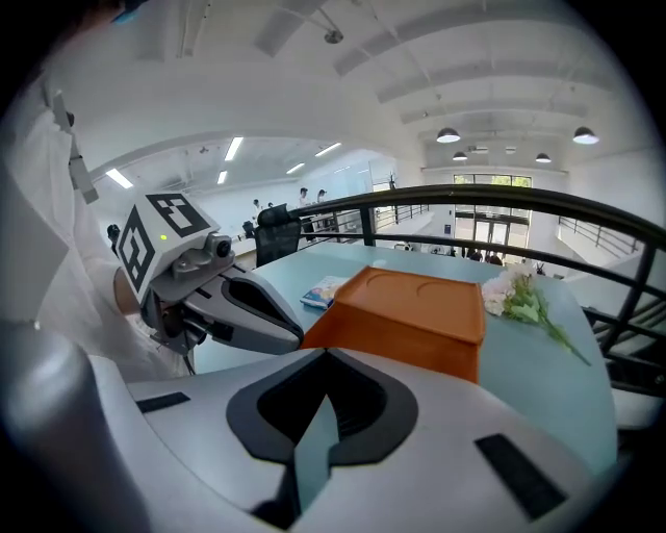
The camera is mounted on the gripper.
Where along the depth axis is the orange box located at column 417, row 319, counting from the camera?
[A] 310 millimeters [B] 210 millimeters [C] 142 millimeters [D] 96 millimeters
B
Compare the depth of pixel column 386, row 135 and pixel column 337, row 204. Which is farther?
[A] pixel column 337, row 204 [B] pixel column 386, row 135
B
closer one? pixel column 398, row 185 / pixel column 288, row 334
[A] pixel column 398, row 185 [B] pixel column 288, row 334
B
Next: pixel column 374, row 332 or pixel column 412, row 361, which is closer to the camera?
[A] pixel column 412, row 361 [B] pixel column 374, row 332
A
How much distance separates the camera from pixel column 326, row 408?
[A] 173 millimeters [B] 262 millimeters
A
